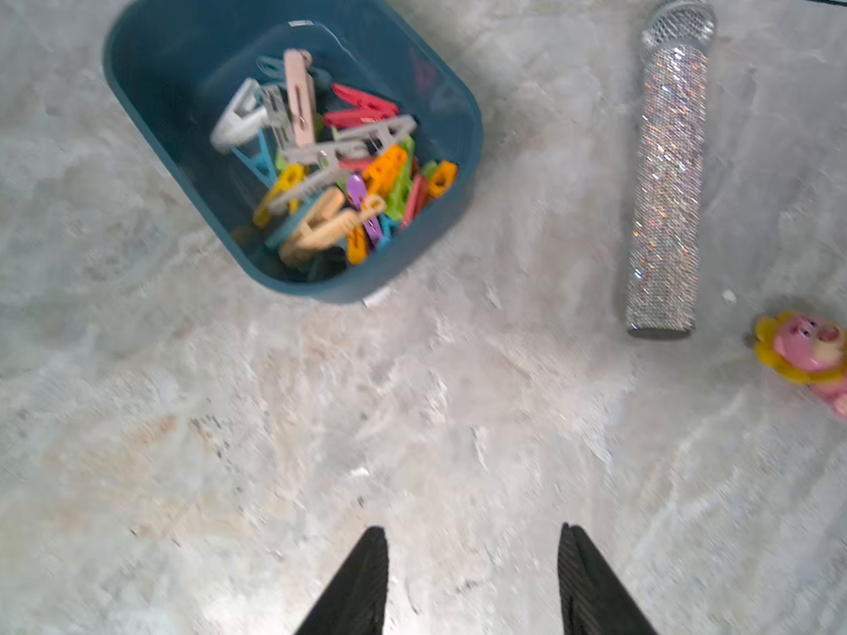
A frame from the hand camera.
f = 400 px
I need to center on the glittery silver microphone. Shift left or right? Right
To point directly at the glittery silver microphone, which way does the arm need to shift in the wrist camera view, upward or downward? Up
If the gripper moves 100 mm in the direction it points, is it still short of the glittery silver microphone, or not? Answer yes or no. Yes
